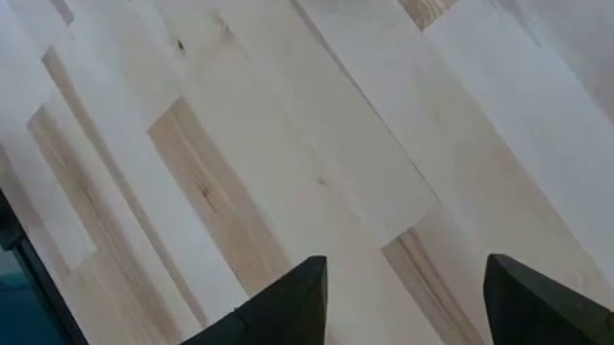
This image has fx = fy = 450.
From where the picture was taken, pixel [153, 51] is about 31 centimetres away.
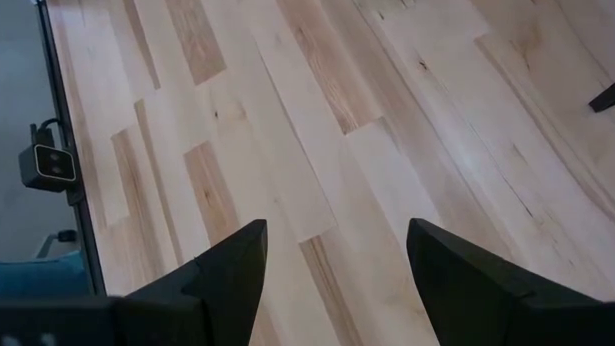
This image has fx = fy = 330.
From where the picture was taken, pixel [182, 240] is about 36 centimetres away.
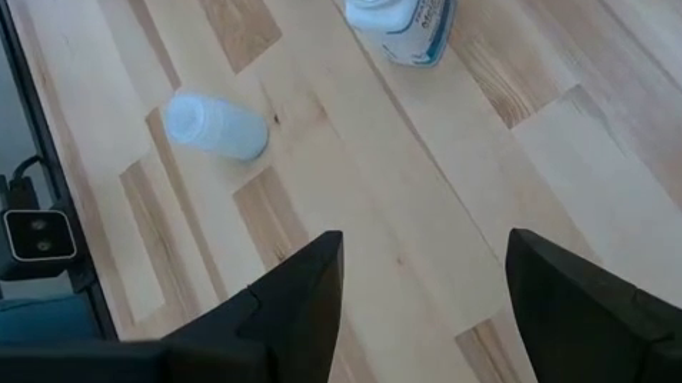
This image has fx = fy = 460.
From where the picture was taken, pixel [618, 350] is about 6 centimetres away.
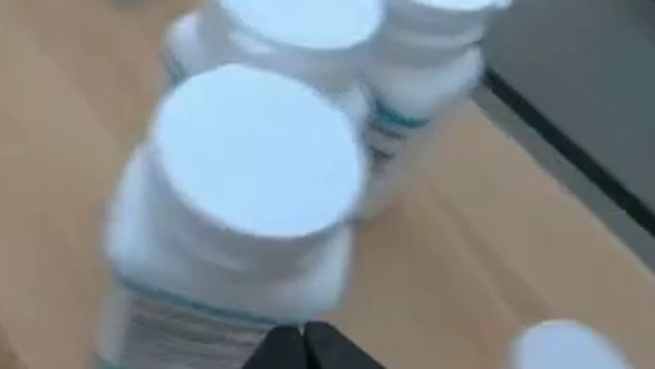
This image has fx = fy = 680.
From where the picture was taken, pixel [282, 184] is about 12 centimetres away.
